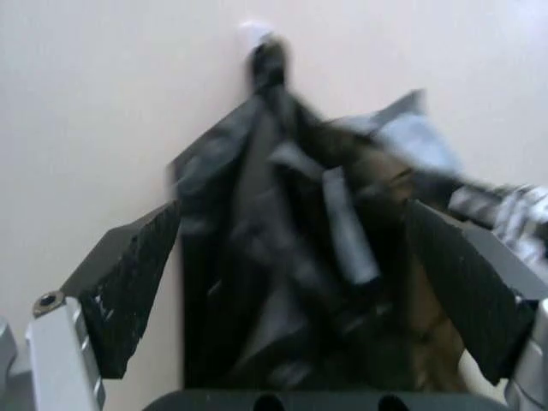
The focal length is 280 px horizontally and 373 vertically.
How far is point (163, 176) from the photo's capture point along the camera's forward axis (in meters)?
0.33

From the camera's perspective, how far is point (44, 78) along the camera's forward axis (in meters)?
0.28

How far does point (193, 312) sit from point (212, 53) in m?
0.25

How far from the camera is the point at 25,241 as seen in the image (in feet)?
0.86

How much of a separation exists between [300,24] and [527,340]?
454 millimetres

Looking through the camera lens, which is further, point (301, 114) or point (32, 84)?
point (301, 114)

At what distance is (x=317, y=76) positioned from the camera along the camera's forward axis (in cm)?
46.2

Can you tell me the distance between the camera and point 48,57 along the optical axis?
281 millimetres

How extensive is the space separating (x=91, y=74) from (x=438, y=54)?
0.70 meters

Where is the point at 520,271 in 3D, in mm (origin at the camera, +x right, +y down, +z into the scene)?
(69, 14, 77)

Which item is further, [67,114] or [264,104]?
[264,104]

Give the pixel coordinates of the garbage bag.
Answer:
[283,249]

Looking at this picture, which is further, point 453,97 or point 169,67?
point 453,97

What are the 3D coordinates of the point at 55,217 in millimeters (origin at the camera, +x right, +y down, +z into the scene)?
(-218, 9, 275)

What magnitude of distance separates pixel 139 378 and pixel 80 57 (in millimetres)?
268

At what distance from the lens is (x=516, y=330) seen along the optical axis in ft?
0.23

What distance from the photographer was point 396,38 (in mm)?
575

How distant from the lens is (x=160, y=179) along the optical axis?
12.88 inches
